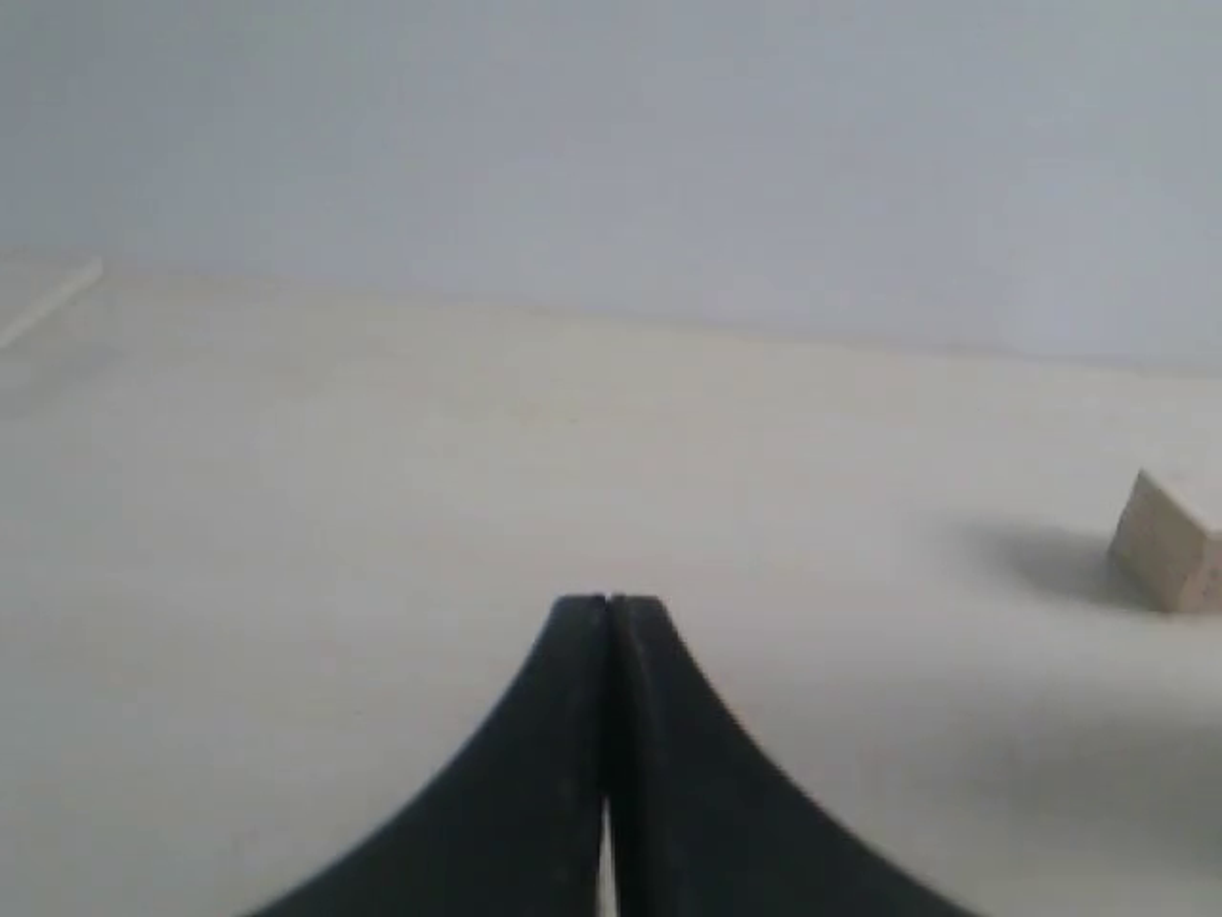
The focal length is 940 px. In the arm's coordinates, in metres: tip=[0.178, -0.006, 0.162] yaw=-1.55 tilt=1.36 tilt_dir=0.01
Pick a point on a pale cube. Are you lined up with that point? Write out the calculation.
Pale cube: at (1169, 545)
Going straight down, the gripper lands: below the picture
Error right in the picture ≈ 0.283 m
Error up in the picture ≈ 0.270 m
Picture right, in the arm's axes = (cos(yaw), sin(yaw)) = (cos(-1.55), sin(-1.55)) = (0.021, -1.000)
Picture up, in the arm's axes = (-sin(yaw), cos(yaw)) = (1.000, 0.021)
Move = error right × picture right + error up × picture up = 0.283 × (0.021, -1.000) + 0.270 × (1.000, 0.021) = (0.276, -0.277) m
Goal = tip + move = (0.178, -0.006) + (0.276, -0.277) = (0.454, -0.283) m
Length of the move = √(0.276² + (-0.277)²) = 0.391 m
Lined up (within 0.02 m)? 0.391 ≥ 0.02, so no
